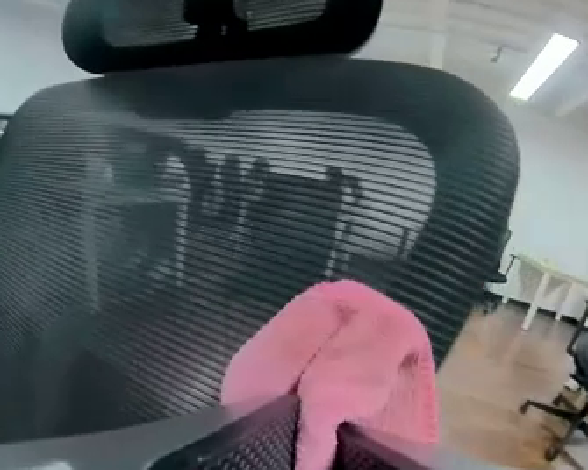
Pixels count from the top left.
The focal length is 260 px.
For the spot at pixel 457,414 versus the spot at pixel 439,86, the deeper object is the spot at pixel 457,414.
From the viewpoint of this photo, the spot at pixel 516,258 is 2540 mm away.
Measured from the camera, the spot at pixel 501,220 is 107 mm away.
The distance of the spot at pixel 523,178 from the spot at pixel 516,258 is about 989 mm.
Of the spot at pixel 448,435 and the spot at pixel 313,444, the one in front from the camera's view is the spot at pixel 313,444.
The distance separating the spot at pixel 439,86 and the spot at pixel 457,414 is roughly 1469 mm.
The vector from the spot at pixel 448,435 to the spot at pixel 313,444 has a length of 1293 mm.
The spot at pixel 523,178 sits 2503 mm from the camera.
